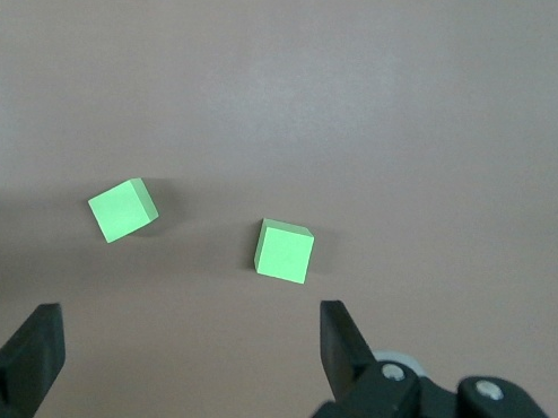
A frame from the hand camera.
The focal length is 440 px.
Tell me whether the jaws would still fall short of the cube at (285,243) once pushed 200 millimeters along their axis.
(A) No
(B) Yes
B
My fingers vs the cube at (285,243): how far apart, left to right?
(A) left: 93 millimeters
(B) right: 93 millimeters
B
